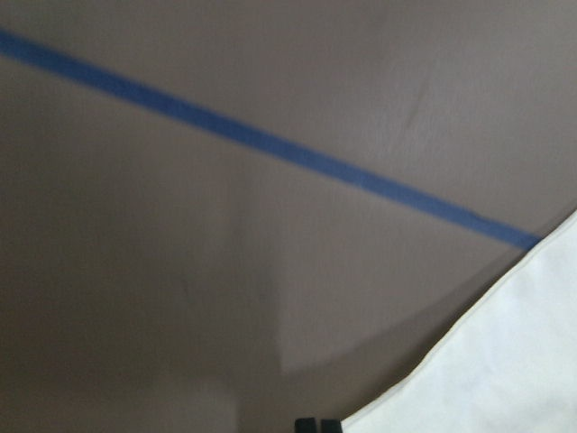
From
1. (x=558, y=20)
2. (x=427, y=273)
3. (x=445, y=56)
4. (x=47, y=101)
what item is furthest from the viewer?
(x=558, y=20)

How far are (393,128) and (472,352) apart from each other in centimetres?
11.9

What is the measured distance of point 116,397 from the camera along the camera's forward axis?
6.41 inches

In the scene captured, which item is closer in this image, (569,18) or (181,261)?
(181,261)

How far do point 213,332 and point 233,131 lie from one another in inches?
3.54

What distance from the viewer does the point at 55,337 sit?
16.0cm

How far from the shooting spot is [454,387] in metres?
0.20

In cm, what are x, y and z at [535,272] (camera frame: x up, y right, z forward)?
(-2.9, 13.2, 22.5)

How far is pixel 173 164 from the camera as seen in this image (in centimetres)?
18.4

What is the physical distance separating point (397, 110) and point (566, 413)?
178 mm

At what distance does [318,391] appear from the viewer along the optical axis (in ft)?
0.60

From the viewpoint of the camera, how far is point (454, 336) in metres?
0.21

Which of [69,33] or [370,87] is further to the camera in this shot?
[370,87]

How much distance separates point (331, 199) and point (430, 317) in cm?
7.5

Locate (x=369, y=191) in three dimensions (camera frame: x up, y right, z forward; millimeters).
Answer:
(13, 40, 207)

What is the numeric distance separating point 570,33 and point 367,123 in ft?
0.54

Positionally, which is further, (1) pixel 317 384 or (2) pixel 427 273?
(2) pixel 427 273

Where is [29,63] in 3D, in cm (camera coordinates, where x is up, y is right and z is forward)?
(6.5, -10.9, 17.5)

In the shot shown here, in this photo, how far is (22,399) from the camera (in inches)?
6.06

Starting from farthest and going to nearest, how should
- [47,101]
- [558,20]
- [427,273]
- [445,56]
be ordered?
1. [558,20]
2. [445,56]
3. [427,273]
4. [47,101]

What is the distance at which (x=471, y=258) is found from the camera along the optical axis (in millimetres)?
217

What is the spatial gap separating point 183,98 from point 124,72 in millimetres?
27

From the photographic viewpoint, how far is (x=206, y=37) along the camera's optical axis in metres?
0.20
